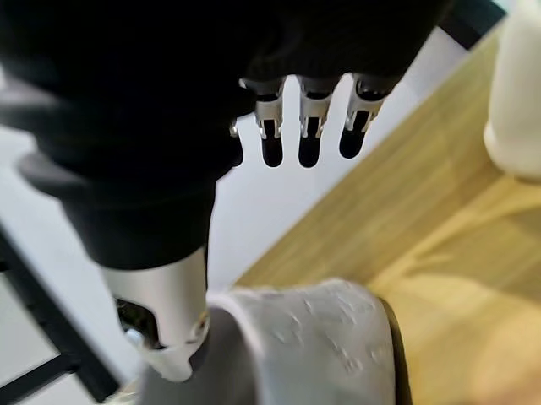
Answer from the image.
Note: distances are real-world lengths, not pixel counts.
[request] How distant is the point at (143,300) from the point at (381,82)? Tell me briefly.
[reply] Roughly 9.8 centimeters.
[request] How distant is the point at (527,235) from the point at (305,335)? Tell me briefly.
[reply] Roughly 9.8 centimeters.
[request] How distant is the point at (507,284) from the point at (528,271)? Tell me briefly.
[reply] Roughly 0.8 centimeters.
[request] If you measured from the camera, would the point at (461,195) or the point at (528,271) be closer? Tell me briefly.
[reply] That would be the point at (528,271).
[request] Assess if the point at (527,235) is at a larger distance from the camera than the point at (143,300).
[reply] yes
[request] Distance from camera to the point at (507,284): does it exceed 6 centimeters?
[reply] yes
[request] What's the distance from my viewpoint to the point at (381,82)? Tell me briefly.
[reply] About 9.1 centimeters from the camera.
